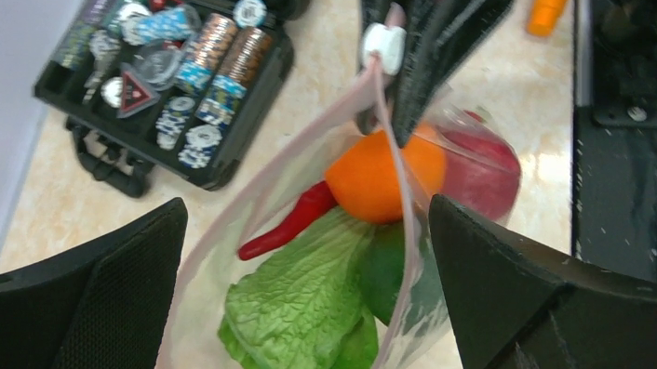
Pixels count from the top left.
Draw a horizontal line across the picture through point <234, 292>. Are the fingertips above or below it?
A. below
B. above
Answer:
B.
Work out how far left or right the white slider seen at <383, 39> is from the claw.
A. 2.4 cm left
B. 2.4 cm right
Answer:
B.
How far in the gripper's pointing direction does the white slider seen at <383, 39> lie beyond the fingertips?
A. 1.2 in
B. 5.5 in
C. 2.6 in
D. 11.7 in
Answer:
A.
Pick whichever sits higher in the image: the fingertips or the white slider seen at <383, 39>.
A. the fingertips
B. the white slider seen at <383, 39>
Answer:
B.
